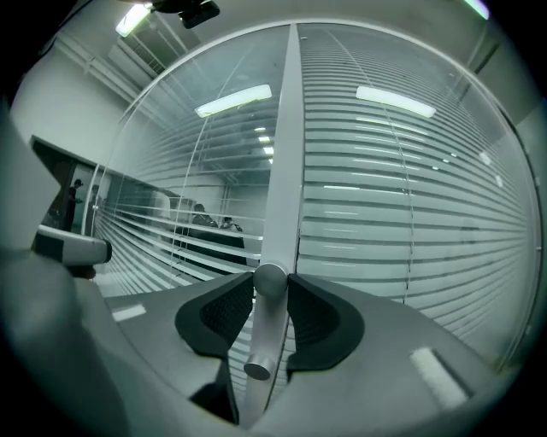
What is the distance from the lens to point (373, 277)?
4.31 inches

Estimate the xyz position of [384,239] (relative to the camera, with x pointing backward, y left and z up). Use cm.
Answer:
(-11.3, -12.0, -2.6)

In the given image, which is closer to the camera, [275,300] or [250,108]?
[275,300]

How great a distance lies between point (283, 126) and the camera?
5.48 inches

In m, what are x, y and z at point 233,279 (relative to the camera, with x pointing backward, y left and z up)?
(-0.092, 0.031, -0.050)

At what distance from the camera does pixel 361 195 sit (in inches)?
5.33

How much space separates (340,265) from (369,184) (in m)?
0.104

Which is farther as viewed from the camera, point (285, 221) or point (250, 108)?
point (250, 108)

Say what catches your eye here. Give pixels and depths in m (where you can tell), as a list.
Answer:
- round knob [271, 279]: 0.110 m
- window post [286, 129]

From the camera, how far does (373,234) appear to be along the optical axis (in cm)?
11.6

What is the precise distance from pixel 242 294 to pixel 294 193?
0.104m

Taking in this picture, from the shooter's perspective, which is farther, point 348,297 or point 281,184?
point 281,184

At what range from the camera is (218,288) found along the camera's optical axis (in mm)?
73

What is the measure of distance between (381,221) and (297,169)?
10.9 cm

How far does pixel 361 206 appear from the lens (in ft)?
0.439

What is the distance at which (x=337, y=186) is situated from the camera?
0.134 metres

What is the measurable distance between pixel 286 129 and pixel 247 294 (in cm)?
18.2

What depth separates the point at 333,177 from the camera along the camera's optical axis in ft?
0.447
